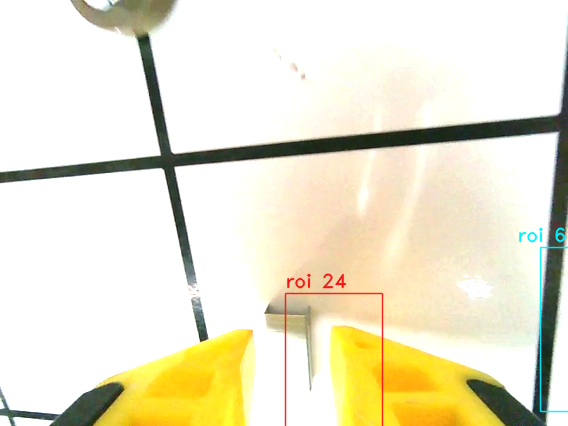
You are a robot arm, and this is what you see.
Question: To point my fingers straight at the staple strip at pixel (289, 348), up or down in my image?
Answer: Down.

